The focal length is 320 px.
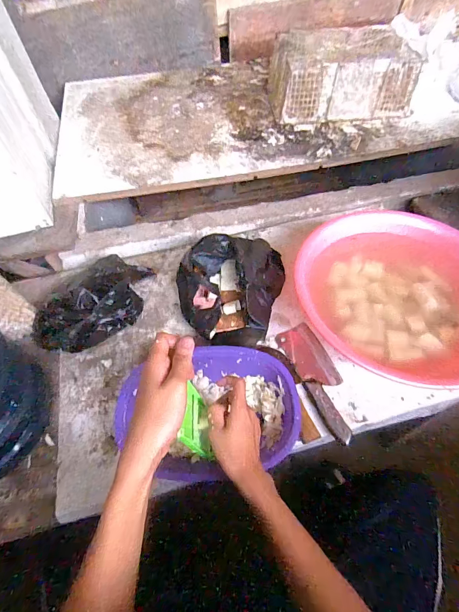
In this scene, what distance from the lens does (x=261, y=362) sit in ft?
1.955

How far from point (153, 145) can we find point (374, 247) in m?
0.757

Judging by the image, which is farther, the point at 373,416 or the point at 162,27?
the point at 162,27

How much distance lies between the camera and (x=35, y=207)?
2.655 ft

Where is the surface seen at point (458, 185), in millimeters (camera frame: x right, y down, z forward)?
(645, -338, 900)

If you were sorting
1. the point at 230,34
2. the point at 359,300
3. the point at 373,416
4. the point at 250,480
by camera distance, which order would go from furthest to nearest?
the point at 230,34, the point at 359,300, the point at 373,416, the point at 250,480

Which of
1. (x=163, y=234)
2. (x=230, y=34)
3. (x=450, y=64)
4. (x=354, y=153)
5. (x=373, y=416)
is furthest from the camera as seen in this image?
(x=450, y=64)

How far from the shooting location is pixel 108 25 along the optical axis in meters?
1.200

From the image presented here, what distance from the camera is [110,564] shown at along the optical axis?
28.7 cm

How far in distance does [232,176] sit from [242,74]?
667 mm

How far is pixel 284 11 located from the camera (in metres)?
1.275

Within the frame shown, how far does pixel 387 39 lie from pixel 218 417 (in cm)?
136.5

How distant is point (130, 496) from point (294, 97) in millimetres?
1170

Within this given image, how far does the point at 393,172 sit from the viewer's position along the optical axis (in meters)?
0.977

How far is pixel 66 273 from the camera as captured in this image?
0.816 m

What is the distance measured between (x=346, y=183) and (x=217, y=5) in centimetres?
90.1

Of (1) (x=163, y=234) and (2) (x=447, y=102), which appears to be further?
(2) (x=447, y=102)

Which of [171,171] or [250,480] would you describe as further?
[171,171]

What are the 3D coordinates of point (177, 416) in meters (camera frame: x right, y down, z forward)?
(-0.054, 0.113, 0.328)

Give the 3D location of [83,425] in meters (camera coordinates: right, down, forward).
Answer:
(-0.277, 0.226, 0.604)

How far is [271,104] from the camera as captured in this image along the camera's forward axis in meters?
1.159

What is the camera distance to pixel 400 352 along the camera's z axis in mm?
605

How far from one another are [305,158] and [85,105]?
841 millimetres
